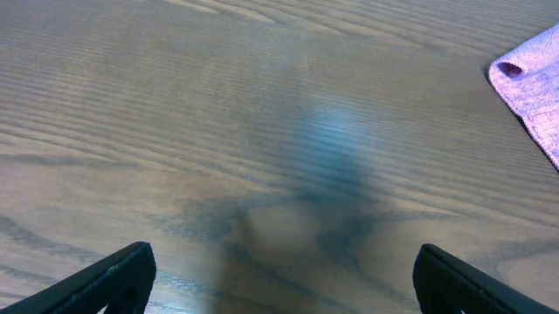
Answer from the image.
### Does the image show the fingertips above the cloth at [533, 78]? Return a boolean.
false

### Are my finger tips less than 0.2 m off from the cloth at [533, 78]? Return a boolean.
false

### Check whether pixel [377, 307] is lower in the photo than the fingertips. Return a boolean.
true

